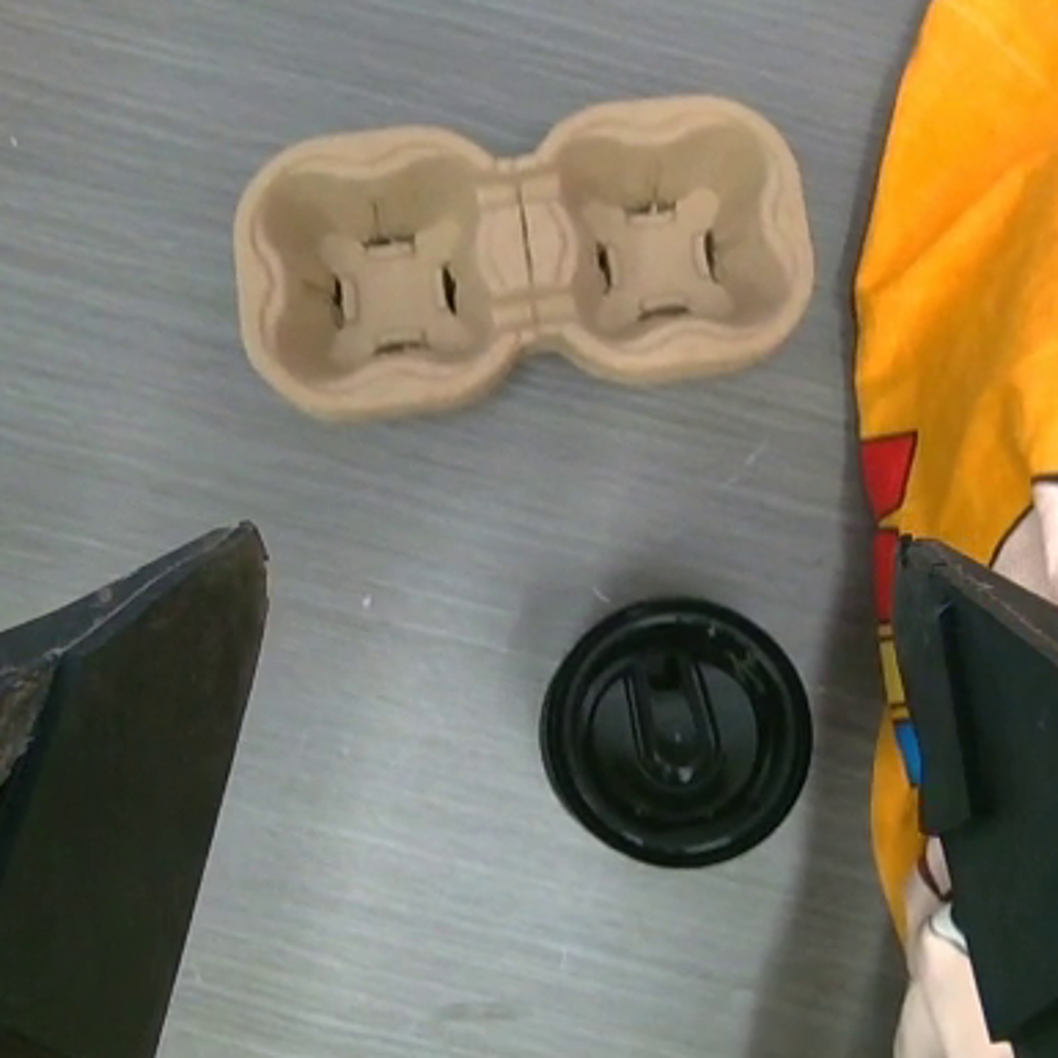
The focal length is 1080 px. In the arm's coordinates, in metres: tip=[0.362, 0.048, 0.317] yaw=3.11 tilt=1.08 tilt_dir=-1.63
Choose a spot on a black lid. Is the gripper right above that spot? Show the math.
Black lid: at (677, 726)
Going straight down, the gripper lands at: (547, 620)
Offset right in the picture ≈ 0.046 m
Offset up in the picture ≈ -0.039 m
Picture right, in the arm's axes = (cos(yaw), sin(yaw)) = (cos(3.11), sin(3.11)) = (-1.000, 0.032)
Picture up, in the arm's axes = (-sin(yaw), cos(yaw)) = (-0.032, -1.000)
Move = offset right × picture right + offset up × picture up = 0.046 × (-1.000, 0.032) + (-0.039) × (-0.032, -1.000) = (-0.045, 0.040) m
Goal = tip + move = (0.362, 0.048) + (-0.045, 0.040) = (0.317, 0.088) m
Length of the move = √((-0.045)² + 0.040²) = 0.060 m
Lined up (within 0.02 m)? 0.060 ≥ 0.02, so no
